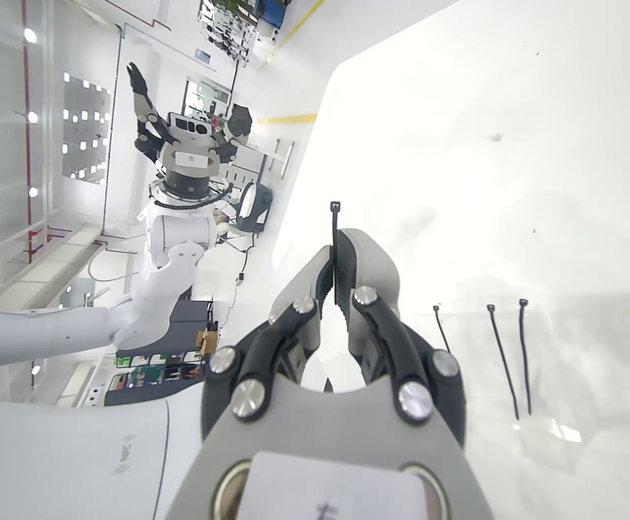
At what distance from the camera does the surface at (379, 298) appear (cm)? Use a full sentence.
The distance from the camera to the surface at (379, 298) is 8.8 centimeters.

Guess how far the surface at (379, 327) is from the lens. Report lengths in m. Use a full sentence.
Looking through the camera, the surface at (379, 327) is about 0.076 meters away.

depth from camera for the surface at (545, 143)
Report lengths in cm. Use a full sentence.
In camera coordinates, the surface at (545, 143) has a depth of 19.3 centimeters.

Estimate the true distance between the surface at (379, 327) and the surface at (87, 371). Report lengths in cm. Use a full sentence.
The distance separating the surface at (379, 327) and the surface at (87, 371) is roughly 636.7 centimeters.

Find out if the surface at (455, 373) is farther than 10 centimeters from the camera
no

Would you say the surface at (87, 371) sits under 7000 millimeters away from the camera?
yes

